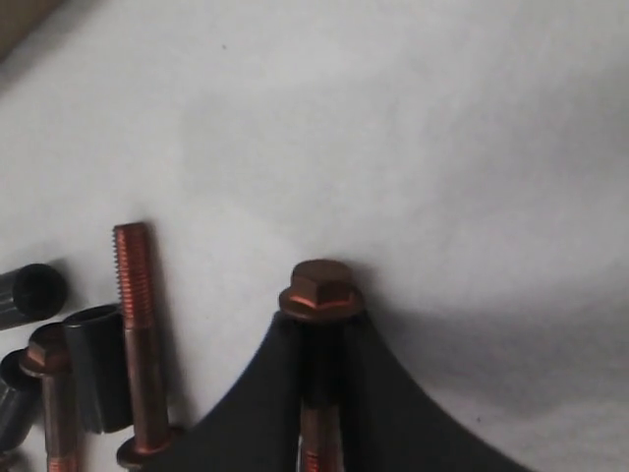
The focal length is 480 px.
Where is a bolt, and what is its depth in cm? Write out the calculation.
Location: (320, 287)
Opposite edges: (284, 290), (360, 290)
Apparent size = 360 − 284 = 76 px
Real size ≈ 1.7 cm
Depth = focal length × real size ÷ apparent size = 480 × 1.7 ÷ 76 = 10.7 cm
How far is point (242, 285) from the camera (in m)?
0.124
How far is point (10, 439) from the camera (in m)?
0.149
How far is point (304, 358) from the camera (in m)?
0.108
